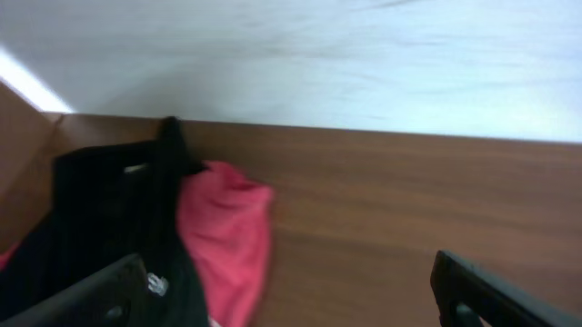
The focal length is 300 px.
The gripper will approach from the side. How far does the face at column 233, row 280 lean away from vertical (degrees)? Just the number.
62
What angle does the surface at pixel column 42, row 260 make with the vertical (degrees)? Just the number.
79
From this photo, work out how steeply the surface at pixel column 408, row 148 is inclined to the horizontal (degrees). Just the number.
0
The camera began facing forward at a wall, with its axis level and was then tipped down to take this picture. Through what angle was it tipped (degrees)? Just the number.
55
